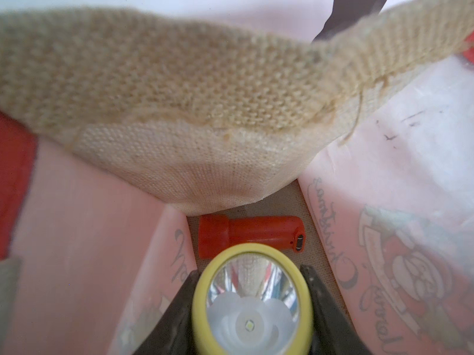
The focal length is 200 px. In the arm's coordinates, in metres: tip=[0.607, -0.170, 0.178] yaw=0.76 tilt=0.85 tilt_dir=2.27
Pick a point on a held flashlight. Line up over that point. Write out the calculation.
Held flashlight: pixel (251, 310)
Going straight down, the gripper lands at: (247, 282)
Gap right in the picture: about 0.000 m
Gap up in the picture: about -0.007 m
Picture right, in the arm's axes = (cos(yaw), sin(yaw)) = (cos(0.76), sin(0.76)) = (0.725, 0.689)
Picture up, in the arm's axes = (-sin(yaw), cos(yaw)) = (-0.689, 0.725)
Move = gap right * picture right + gap up * picture up = 0.000 * (0.725, 0.689) + (-0.007) * (-0.689, 0.725) = (0.005, -0.005) m
Goal = tip + move = (0.607, -0.170) + (0.005, -0.005) = (0.612, -0.175) m
Length of the move = sqrt(0.005^2 + (-0.005)^2) = 0.007 m
Lined up already (within 0.02 m)? 0.007 < 0.02, so yes
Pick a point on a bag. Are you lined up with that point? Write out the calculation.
Bag: pixel (176, 77)
Going straight down, the gripper lands at: (247, 282)
Gap right in the picture: about -0.020 m
Gap up in the picture: about 0.047 m
Picture right, in the arm's axes = (cos(yaw), sin(yaw)) = (cos(0.76), sin(0.76)) = (0.725, 0.689)
Picture up, in the arm's axes = (-sin(yaw), cos(yaw)) = (-0.689, 0.725)
Move = gap right * picture right + gap up * picture up = -0.020 * (0.725, 0.689) + 0.047 * (-0.689, 0.725) = (-0.047, 0.020) m
Goal = tip + move = (0.607, -0.170) + (-0.047, 0.020) = (0.560, -0.150) m
Length of the move = sqrt((-0.047)^2 + 0.020^2) = 0.051 m
Lined up (within 0.02 m)? 0.051 >= 0.02, so no
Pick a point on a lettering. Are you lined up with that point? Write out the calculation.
Lettering: pixel (325, 211)
Going straight down, the gripper lands at: (247, 282)
Gap right in the picture: about 0.100 m
Gap up in the picture: about 0.055 m
Picture right, in the arm's axes = (cos(yaw), sin(yaw)) = (cos(0.76), sin(0.76)) = (0.725, 0.689)
Picture up, in the arm's axes = (-sin(yaw), cos(yaw)) = (-0.689, 0.725)
Move = gap right * picture right + gap up * picture up = 0.100 * (0.725, 0.689) + 0.055 * (-0.689, 0.725) = (0.035, 0.109) m
Goal = tip + move = (0.607, -0.170) + (0.035, 0.109) = (0.642, -0.061) m
Length of the move = sqrt(0.035^2 + 0.109^2) = 0.114 m
Lined up (within 0.02 m)? 0.114 >= 0.02, so no
